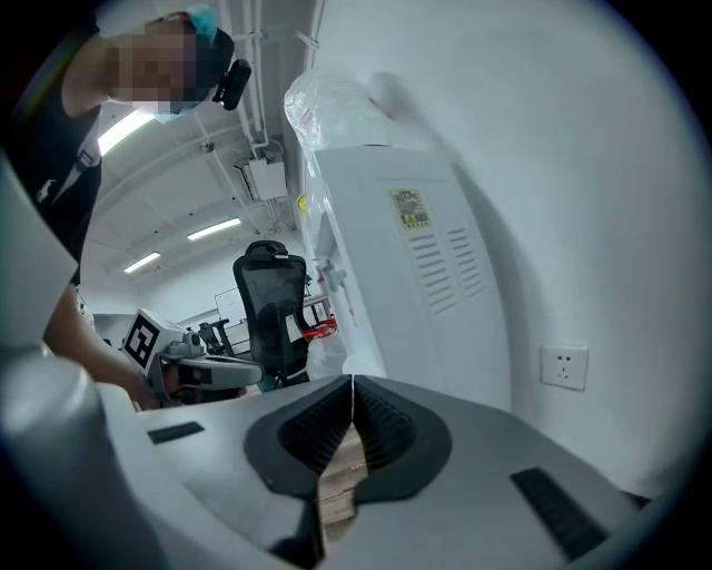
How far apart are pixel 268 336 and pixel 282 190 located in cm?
287.5

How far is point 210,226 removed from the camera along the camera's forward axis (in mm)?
2646

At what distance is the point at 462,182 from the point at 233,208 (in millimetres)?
4377

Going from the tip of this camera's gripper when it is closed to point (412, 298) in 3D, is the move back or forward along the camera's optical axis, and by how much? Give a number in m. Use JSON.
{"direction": "forward", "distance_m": 0.113}

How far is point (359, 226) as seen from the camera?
0.684 ft

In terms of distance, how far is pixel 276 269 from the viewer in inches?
37.14

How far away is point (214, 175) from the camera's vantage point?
6.976 ft

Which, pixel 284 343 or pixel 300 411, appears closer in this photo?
pixel 300 411

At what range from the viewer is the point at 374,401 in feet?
0.267

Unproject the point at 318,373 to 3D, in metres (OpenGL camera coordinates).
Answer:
(-0.163, -0.365, -0.701)

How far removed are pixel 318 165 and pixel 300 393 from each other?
26.4 cm

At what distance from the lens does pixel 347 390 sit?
10.0cm

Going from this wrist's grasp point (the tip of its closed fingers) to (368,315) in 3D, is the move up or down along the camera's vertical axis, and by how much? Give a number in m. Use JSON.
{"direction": "up", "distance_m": 0.024}

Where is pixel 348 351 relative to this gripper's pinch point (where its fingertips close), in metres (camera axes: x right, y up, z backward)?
(-0.011, -0.113, -0.348)

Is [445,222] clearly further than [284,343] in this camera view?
No

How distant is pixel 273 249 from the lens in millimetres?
913

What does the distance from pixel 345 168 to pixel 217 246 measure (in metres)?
5.276

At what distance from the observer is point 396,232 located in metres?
0.222

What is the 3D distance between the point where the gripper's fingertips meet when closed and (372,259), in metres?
0.141

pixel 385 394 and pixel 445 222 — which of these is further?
pixel 445 222

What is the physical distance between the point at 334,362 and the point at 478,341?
1.870ft

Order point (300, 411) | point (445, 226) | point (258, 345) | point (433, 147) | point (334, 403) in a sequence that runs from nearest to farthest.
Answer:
point (300, 411)
point (334, 403)
point (445, 226)
point (433, 147)
point (258, 345)

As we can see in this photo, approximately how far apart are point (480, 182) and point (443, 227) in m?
0.141

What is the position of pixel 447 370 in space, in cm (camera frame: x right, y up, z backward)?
(14.2, -12.0, -22.6)

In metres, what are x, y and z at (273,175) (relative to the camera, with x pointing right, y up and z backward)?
(-1.315, 1.868, -2.224)

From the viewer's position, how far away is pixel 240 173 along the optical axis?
1.953 metres

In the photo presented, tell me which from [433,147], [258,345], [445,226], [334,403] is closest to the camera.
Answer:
[334,403]
